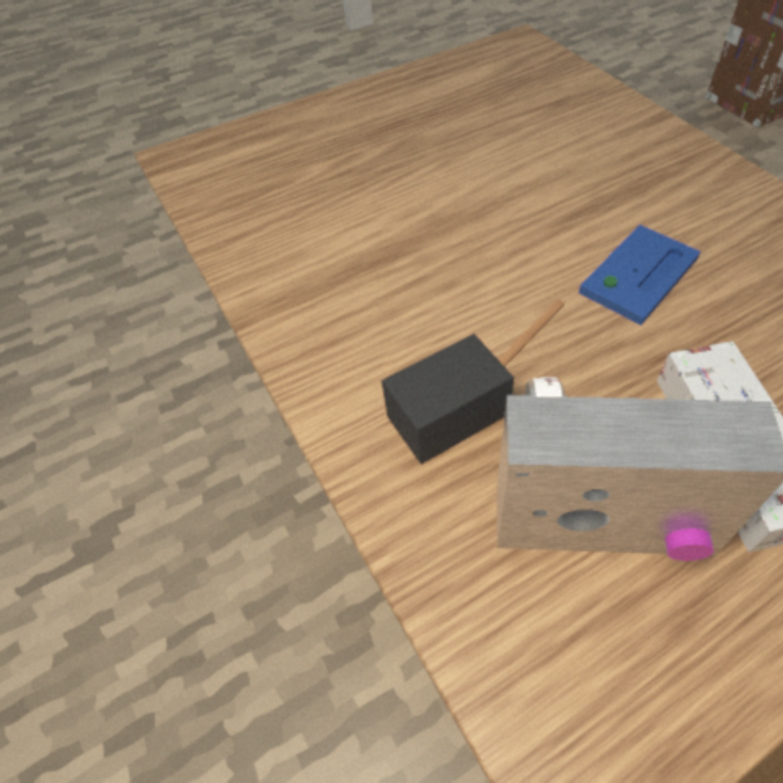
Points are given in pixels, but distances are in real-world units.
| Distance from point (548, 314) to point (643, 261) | 15.9 cm |
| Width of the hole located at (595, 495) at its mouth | 2.2 cm |
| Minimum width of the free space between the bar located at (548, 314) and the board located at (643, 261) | 3.0 cm |
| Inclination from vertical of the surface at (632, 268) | 89 deg |
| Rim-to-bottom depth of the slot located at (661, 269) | 0.9 cm |
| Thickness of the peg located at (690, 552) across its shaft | 4.0 cm |
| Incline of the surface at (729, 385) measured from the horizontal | 0 deg |
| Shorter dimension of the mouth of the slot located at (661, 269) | 1.9 cm |
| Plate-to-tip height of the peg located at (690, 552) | 1.5 cm |
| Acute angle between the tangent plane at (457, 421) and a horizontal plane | 90 deg |
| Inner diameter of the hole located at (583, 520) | 4.6 cm |
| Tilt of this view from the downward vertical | 36 deg |
